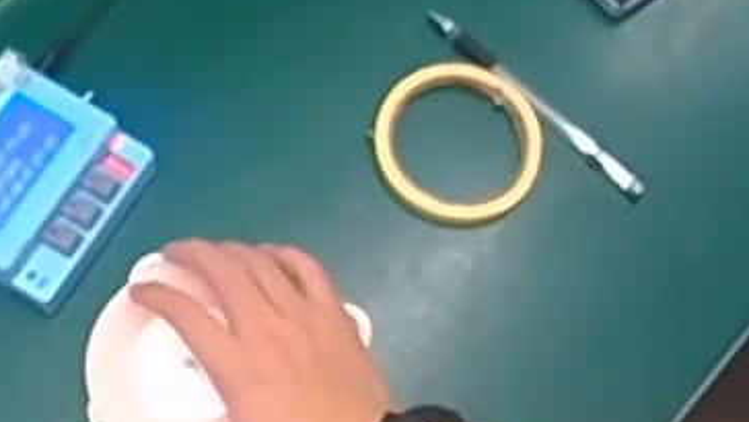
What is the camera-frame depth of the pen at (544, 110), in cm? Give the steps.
Edge pixels: (428, 11), (642, 196)
Actual span across the view ≈ 16.4 cm
Apparent span = √((642 − 428)² + (196 − 11)²) = 283 px
Focal length ≈ 1230 px
Distance from the camera = focal length × actual span / apparent span = 1230 × 16.4 / 283 = 71.3 cm
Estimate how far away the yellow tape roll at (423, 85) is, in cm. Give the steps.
Edge pixels: (370, 141), (544, 141)
Actual span across the view ≈ 9.9 cm
Apparent span = 544 − 370 = 174 px
Distance from the camera = focal length × actual span / apparent span = 1230 × 9.9 / 174 = 70.0 cm
